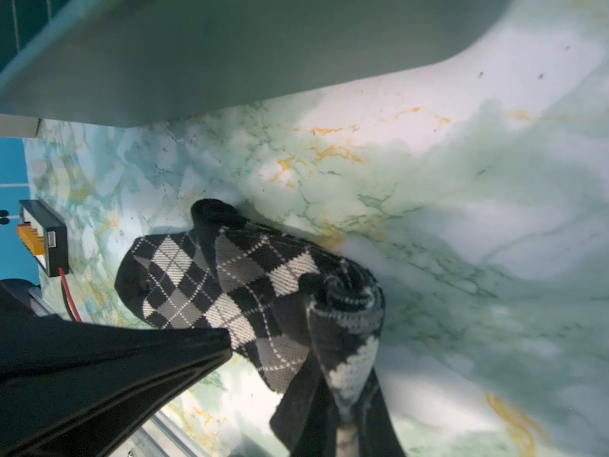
What distance separates the spot at pixel column 603, row 303 from the camera (centimetres)? Leave out the unit.
7
Which of the socks at column 233, row 285 and the spot at pixel column 385, row 104 is at the front, depth-wise?
spot at pixel column 385, row 104
How far does the spot at pixel column 314, row 220 lie from the point of view of this shot (centimetres)? Leave out the unit.
13
what depth is the spot at pixel column 523, row 132 at
(Unit: centimetres) Leave out the unit.
7
How far do you reckon the spot at pixel column 333, row 413 is from the spot at pixel column 603, row 303 (centimetres)? Leave out the unit.
9
farther from camera: the spot at pixel column 333, row 413 than the spot at pixel column 399, row 123? Reply YES or NO.
NO
what is distance between the socks at column 233, row 285 and the spot at pixel column 523, row 132
(Unit: centimetres) Leave out the unit.
15
